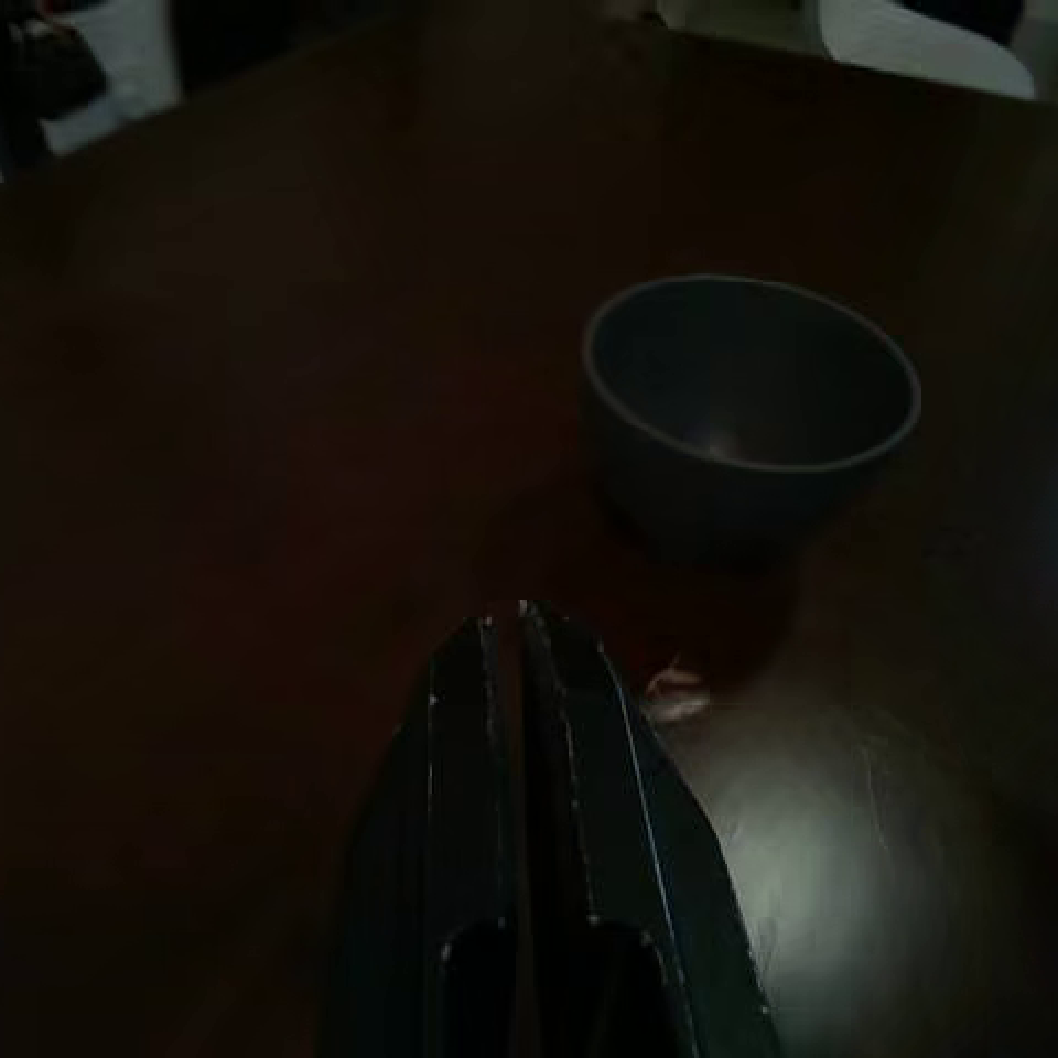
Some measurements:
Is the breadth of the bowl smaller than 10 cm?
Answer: Yep.
